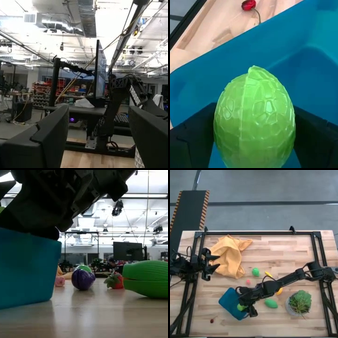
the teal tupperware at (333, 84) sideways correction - right by 9 centimeters
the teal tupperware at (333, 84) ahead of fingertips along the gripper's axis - 6 centimeters
